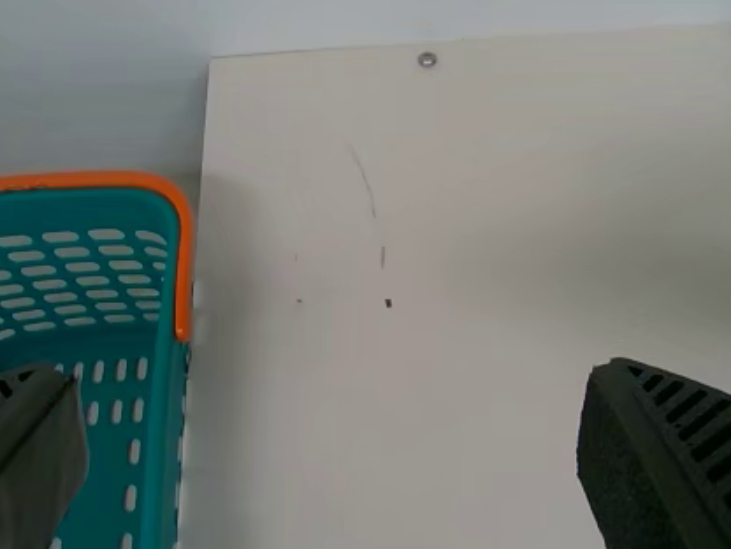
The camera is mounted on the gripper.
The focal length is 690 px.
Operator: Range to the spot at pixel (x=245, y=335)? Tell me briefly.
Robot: 0.441m from the camera.
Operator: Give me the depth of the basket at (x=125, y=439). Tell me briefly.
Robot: Depth: 0.555m.
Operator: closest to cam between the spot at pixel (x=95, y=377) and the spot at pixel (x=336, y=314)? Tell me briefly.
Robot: The spot at pixel (x=336, y=314), I think.
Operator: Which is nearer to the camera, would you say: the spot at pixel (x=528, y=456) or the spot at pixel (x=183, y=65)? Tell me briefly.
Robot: The spot at pixel (x=528, y=456), by the look of it.
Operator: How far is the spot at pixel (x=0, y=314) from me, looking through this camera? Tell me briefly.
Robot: I'd say 0.556m.
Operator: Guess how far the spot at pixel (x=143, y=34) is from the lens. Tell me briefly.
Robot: It's about 0.529m away.
